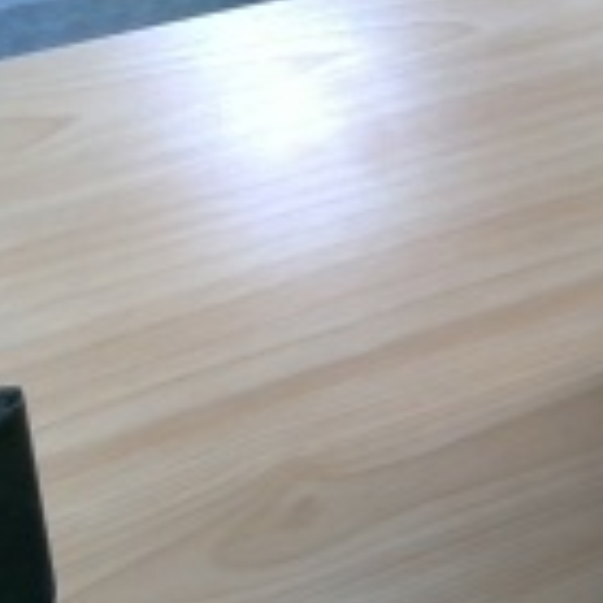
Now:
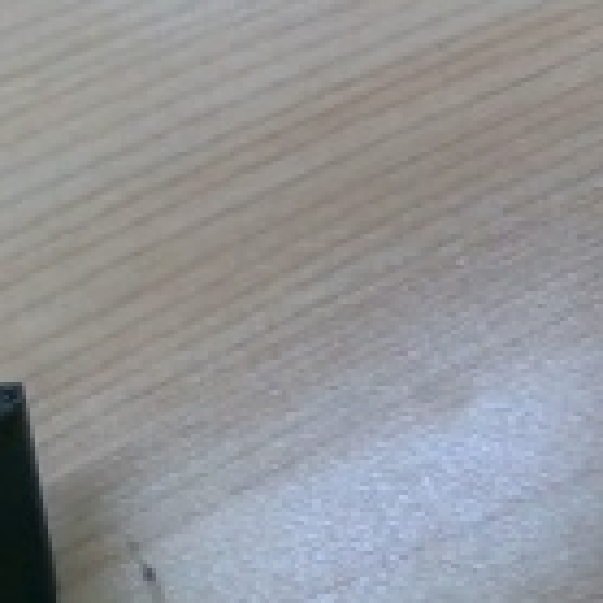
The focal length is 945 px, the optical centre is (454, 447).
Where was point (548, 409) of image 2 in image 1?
out of view
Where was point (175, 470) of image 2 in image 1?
out of view
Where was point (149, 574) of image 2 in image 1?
out of view
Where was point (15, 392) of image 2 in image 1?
on the gripper
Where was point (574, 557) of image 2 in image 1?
out of view
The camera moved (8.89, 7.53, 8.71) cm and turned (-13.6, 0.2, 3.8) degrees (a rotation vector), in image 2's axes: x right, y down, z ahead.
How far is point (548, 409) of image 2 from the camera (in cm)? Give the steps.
Match in image 1: out of view, so can't triangulate
Estimated depth ≈ 10.3 cm
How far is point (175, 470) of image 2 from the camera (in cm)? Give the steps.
Match in image 1: out of view, so can't triangulate
Estimated depth ≈ 10.0 cm
